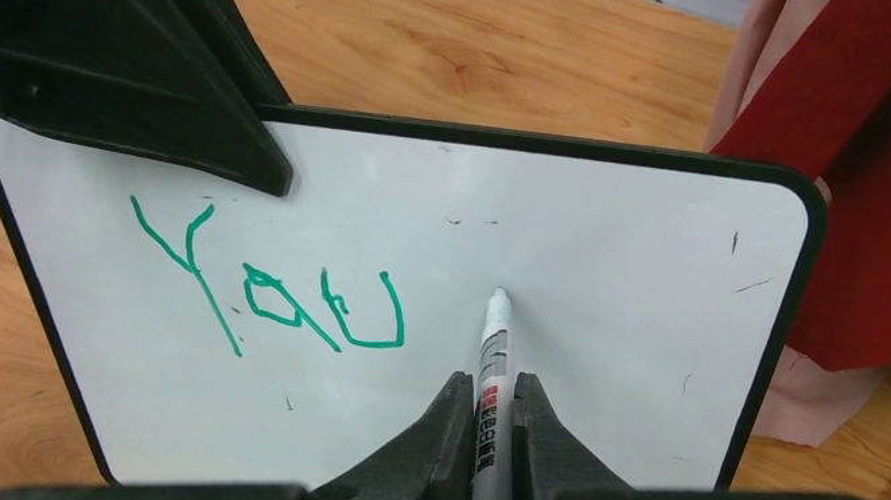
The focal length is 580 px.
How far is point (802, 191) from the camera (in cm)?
18.0
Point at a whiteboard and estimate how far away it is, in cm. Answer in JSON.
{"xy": [259, 355], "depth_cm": 24.0}
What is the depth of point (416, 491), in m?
0.075
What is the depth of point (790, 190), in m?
0.180
